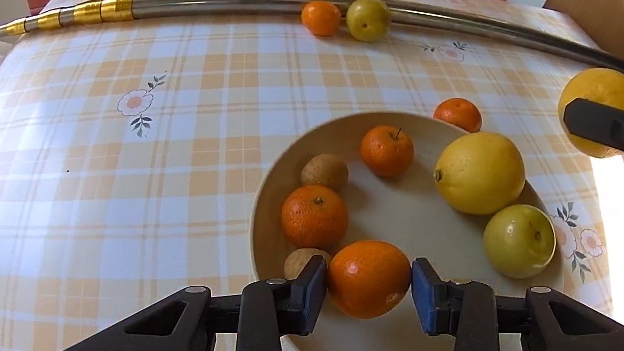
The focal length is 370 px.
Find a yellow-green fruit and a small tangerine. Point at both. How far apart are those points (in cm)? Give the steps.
Yellow-green fruit: at (367, 18), depth ≈ 33.3 cm
Small tangerine: at (457, 115), depth ≈ 27.9 cm
Difference across the image ≈ 12.7 cm
Depth difference = 33.3 − 27.9 = 5.4 cm
Total distance = √(difference across the image² + depth difference²) = √(12.7² + 5.4²) = 13.8 cm
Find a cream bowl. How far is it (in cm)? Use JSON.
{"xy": [408, 219], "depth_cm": 23.8}
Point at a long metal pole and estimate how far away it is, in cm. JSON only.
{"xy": [472, 23], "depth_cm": 40.7}
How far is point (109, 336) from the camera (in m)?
0.060
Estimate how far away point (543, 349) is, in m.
0.067
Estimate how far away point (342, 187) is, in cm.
22.8
